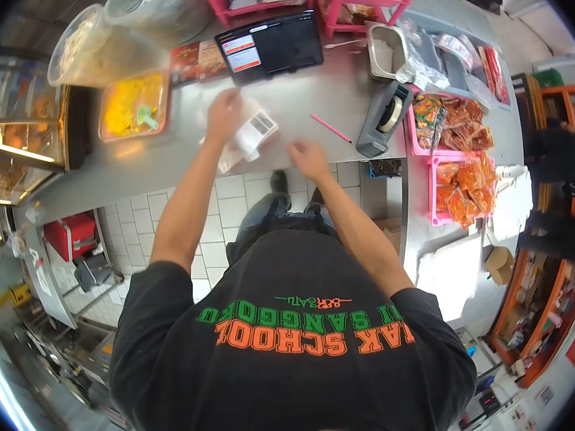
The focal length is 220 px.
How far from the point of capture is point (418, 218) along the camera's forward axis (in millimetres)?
582

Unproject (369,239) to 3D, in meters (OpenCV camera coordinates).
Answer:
(0.157, 0.047, 0.399)

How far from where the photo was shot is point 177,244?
30.3 cm

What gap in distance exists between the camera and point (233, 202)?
55.54 inches

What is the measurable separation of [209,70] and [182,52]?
130 mm

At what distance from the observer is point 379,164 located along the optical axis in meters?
1.102

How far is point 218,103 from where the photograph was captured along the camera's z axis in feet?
1.316

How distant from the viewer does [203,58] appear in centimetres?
47.8

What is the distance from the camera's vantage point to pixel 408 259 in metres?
0.609

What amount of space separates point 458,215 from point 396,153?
26.6 cm

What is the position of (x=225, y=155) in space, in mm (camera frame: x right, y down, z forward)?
(-144, -139, 490)

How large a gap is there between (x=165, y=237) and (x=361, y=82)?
0.631 meters

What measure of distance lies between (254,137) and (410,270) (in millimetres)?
613

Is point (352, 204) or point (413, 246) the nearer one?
point (352, 204)

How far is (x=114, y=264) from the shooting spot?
1.307 meters

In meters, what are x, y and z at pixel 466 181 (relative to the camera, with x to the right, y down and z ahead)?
(0.521, -0.099, 0.482)

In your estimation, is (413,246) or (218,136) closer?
(218,136)

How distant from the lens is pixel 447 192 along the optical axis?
0.532 meters

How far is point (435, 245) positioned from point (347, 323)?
1.802ft

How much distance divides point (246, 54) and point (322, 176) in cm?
35.7
